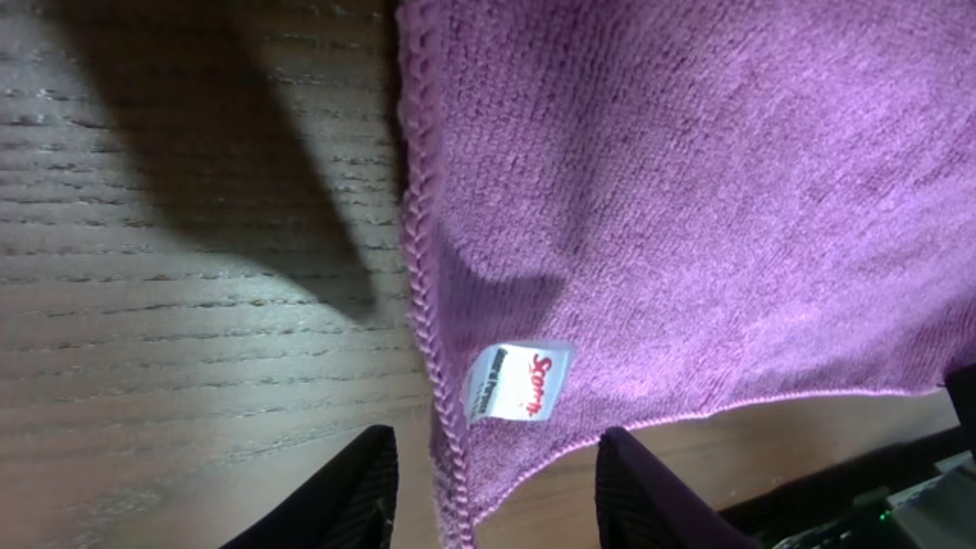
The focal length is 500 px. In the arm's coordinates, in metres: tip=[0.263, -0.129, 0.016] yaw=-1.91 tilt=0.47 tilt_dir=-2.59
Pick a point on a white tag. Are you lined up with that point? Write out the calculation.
White tag: at (516, 375)
Going straight down, the gripper lands at: (449, 360)
Error right in the picture ~ 0.017 m
Error up in the picture ~ -0.016 m
Picture right, in the arm's axes = (cos(yaw), sin(yaw)) = (cos(-1.91), sin(-1.91)) = (-0.333, -0.943)
Picture up, in the arm's axes = (-sin(yaw), cos(yaw)) = (0.943, -0.333)
Move = error right * picture right + error up * picture up = 0.017 * (-0.333, -0.943) + (-0.016) * (0.943, -0.333) = (-0.021, -0.011) m
Goal = tip + move = (0.263, -0.129) + (-0.021, -0.011) = (0.242, -0.140) m
Length of the move = sqrt((-0.021)**2 + (-0.011)**2) = 0.024 m
Lined up (within 0.02 m)? 0.024 >= 0.02, so no
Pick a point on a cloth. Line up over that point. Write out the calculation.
Cloth: at (693, 191)
Going straight down, the gripper lands at: (449, 360)
Error right in the picture ~ 0.057 m
Error up in the picture ~ 0.032 m
Picture right, in the arm's axes = (cos(yaw), sin(yaw)) = (cos(-1.91), sin(-1.91)) = (-0.333, -0.943)
Picture up, in the arm's axes = (-sin(yaw), cos(yaw)) = (0.943, -0.333)
Move = error right * picture right + error up * picture up = 0.057 * (-0.333, -0.943) + 0.032 * (0.943, -0.333) = (0.011, -0.064) m
Goal = tip + move = (0.263, -0.129) + (0.011, -0.064) = (0.274, -0.193) m
Length of the move = sqrt(0.011**2 + (-0.064)**2) = 0.065 m
Lined up to begin with (within 0.02 m)? 0.065 >= 0.02, so no
